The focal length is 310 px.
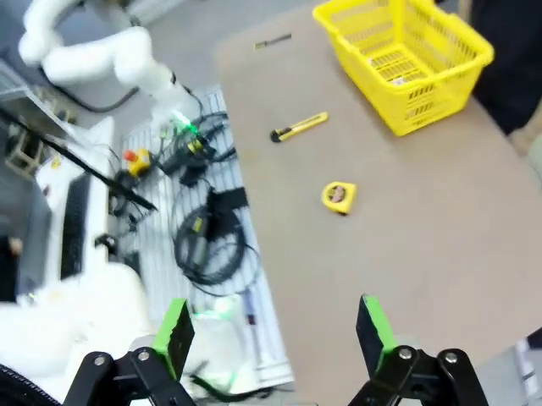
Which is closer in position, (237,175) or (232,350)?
(232,350)

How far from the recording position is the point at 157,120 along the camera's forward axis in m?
1.01

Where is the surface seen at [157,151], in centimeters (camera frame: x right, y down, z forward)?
(-40.2, -20.9, 103.5)

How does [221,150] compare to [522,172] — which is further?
[221,150]

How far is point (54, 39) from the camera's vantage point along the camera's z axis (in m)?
0.66

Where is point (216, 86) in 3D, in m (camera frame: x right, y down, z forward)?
(-0.211, -0.480, 1.117)

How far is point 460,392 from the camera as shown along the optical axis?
0.232 ft

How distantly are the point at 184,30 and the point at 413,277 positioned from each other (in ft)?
11.24

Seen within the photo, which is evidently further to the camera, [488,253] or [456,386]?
[488,253]

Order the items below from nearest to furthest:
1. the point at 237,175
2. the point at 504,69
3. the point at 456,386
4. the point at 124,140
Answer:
the point at 456,386 → the point at 504,69 → the point at 237,175 → the point at 124,140

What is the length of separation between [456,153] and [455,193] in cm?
9.5

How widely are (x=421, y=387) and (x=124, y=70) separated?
0.93m

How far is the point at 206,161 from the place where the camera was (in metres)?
0.92

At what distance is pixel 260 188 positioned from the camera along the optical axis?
68.2cm

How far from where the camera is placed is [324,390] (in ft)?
1.53

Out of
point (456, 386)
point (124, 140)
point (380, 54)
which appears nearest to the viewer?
point (456, 386)

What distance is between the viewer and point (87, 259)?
88.1 centimetres

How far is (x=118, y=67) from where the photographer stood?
0.74 metres

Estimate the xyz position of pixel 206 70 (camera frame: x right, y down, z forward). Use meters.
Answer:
(-0.549, -1.188, 2.394)

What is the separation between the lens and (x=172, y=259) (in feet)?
2.82

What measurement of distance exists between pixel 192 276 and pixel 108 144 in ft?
2.36

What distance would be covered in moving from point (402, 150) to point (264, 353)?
54.9 cm

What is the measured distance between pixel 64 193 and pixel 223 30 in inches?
91.37
